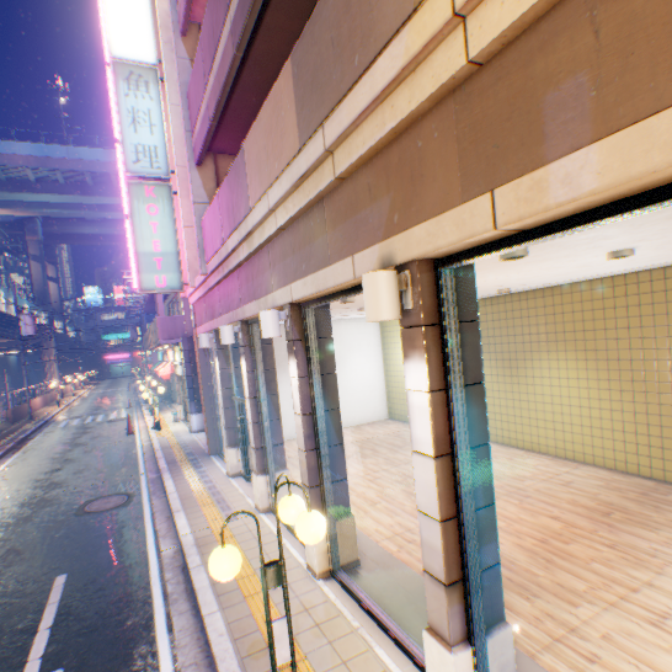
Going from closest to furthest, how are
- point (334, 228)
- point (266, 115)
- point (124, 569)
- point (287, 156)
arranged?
point (334, 228), point (287, 156), point (266, 115), point (124, 569)

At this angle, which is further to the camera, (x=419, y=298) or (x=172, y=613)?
(x=172, y=613)

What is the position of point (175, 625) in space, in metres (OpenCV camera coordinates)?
(-2.30, 4.15, 5.29)

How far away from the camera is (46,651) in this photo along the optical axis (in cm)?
495

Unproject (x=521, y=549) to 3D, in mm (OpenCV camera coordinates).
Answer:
(2945, 3430, 6294)

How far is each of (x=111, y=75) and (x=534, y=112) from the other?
14.0 meters

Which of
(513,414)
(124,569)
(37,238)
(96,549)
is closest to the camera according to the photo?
(124,569)

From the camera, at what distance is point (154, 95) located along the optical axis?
12367 millimetres

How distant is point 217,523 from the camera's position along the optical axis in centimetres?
801

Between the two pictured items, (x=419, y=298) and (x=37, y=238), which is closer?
(x=419, y=298)

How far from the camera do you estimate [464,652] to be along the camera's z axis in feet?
11.1

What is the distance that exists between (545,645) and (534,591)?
0.97 meters

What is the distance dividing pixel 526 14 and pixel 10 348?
6777 cm

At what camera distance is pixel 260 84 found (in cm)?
778

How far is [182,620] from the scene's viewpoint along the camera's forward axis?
5.38 m

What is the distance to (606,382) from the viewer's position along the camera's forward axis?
9.28 meters

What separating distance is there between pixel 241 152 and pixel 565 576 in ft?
26.3

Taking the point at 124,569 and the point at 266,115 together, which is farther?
the point at 124,569

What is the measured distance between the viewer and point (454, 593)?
11.2 feet

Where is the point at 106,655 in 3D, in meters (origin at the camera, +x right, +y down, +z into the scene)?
(-3.04, 4.24, 4.82)

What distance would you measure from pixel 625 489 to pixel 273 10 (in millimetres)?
10729

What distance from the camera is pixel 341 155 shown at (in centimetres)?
400

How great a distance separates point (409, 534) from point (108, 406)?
33114 mm
